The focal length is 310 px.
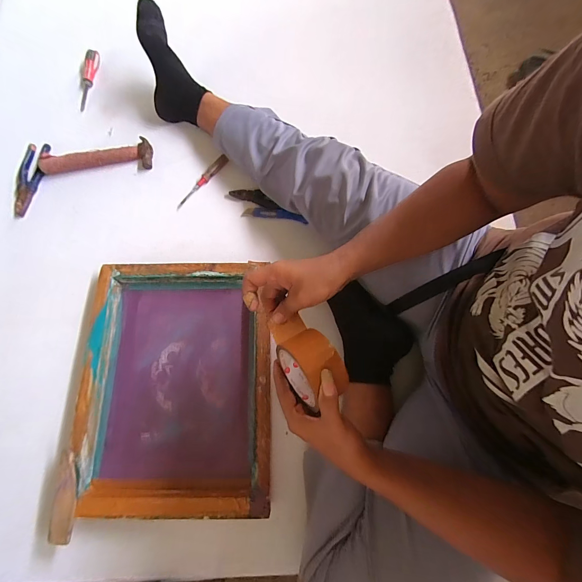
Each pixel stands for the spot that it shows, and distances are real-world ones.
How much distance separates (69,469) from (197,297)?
1.196 feet

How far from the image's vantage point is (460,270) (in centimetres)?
47.8

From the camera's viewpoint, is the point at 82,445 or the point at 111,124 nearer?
the point at 82,445

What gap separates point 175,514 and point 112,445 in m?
0.173

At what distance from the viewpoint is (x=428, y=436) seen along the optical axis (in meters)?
0.452

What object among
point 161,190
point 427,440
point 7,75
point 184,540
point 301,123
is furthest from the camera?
point 301,123

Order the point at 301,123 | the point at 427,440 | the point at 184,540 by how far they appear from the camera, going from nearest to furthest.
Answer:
the point at 427,440, the point at 184,540, the point at 301,123

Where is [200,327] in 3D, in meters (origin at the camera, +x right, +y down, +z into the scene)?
(-0.190, 0.076, 0.638)

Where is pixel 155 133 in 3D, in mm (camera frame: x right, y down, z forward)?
(-331, -387, 747)

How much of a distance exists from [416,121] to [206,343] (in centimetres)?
76.2

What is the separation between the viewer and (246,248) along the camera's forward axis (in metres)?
0.670

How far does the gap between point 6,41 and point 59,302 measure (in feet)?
2.566

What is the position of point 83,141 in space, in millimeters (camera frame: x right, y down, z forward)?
(-520, -375, 766)

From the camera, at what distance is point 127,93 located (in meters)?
0.782

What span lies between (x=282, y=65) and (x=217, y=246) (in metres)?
0.913

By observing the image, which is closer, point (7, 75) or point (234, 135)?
point (234, 135)

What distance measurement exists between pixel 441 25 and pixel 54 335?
3.944 ft

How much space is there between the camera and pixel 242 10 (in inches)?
41.06

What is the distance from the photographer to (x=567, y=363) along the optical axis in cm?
27.7

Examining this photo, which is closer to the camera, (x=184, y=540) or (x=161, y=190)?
(x=184, y=540)

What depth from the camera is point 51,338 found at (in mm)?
638

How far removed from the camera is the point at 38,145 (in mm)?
761

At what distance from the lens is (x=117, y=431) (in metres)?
0.574
